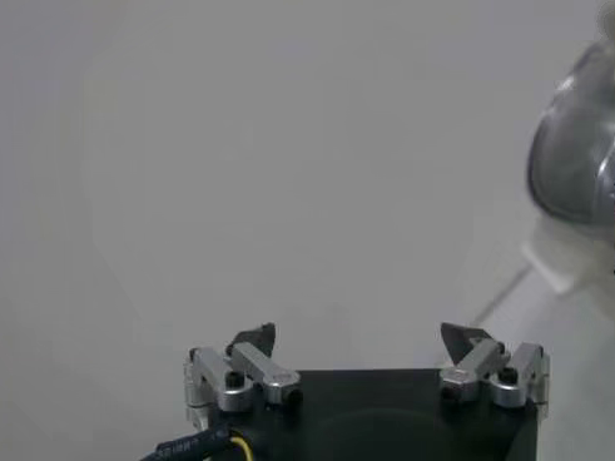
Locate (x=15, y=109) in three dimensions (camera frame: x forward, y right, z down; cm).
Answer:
(64.6, -43.6, -18.1)

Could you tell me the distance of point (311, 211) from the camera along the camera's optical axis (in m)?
0.635

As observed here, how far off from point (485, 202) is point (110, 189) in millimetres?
576

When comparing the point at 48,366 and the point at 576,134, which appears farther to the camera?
the point at 48,366

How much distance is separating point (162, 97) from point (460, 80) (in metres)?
0.423

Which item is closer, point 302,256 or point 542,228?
point 542,228

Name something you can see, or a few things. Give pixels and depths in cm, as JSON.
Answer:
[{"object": "steamer", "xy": [585, 169], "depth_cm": 33.3}]

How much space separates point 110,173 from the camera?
65.5 cm

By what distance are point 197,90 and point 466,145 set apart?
39.4 cm

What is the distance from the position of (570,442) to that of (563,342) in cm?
12.4

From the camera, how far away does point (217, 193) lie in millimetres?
645

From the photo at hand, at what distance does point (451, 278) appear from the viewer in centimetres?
64.1

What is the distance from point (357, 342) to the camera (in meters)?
0.697

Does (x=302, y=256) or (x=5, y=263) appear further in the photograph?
(x=5, y=263)

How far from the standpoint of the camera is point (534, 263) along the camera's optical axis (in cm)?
29.8

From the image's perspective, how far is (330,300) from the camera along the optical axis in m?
0.677

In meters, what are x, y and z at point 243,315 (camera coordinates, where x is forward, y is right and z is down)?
(0.705, -0.106, 0.143)

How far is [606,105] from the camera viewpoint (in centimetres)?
34.0
